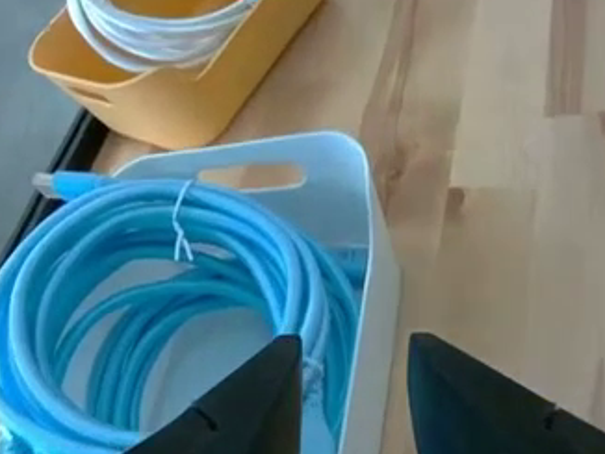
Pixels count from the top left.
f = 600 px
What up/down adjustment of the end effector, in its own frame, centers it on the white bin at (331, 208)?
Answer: Down 2.4 centimetres
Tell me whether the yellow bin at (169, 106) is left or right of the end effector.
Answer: Left
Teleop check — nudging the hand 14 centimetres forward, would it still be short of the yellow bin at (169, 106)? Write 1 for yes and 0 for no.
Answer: 1
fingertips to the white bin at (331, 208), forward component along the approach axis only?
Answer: Approx. 18.7 centimetres
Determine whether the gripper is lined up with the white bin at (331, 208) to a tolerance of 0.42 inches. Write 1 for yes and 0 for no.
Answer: 0
